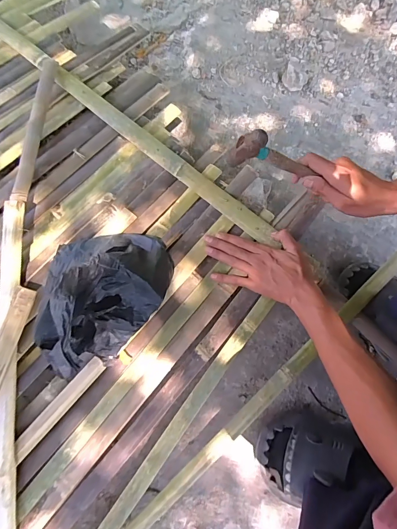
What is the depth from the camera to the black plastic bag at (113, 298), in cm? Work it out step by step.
Edges: (70, 241), (70, 380)
Actual size across the view ≈ 21.4 cm
Apparent size = 380 − 241 = 139 px
Focal length ≈ 320 px
Distance = focal length × actual size / apparent size = 320 × 21.4 / 139 = 49.3 cm
